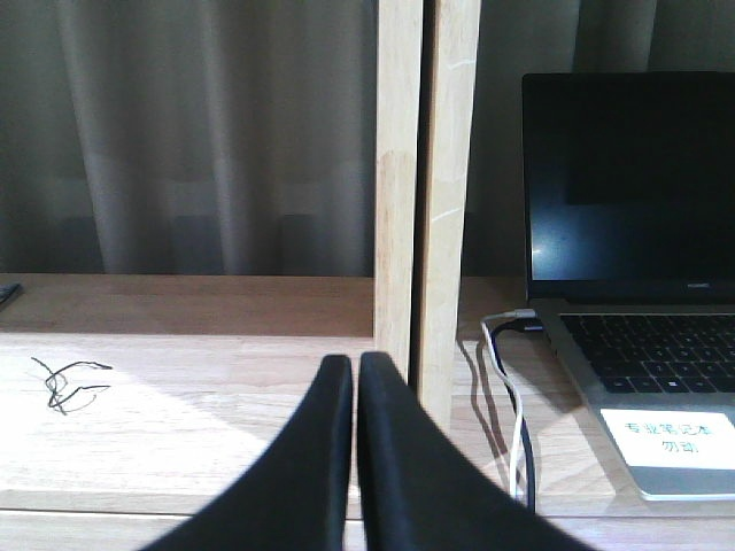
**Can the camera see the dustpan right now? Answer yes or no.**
No.

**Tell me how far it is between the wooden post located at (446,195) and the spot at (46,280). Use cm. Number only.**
47.0

